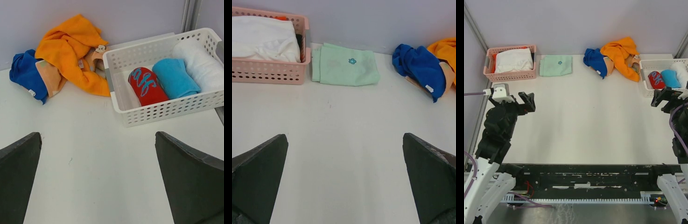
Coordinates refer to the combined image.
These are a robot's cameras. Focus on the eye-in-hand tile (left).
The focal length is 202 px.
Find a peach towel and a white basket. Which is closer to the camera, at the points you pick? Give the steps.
Peach towel: at (51, 77), depth ≈ 58.2 cm
White basket: at (177, 105), depth ≈ 45.4 cm
Compare the depths: 45.4 < 58.2
Closer to the camera: white basket
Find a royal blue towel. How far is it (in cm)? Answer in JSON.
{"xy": [26, 73], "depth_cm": 61.0}
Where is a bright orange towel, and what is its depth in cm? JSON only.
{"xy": [71, 48], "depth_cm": 60.1}
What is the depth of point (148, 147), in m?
0.465
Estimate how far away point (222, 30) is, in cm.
49.4
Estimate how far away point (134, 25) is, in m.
0.652
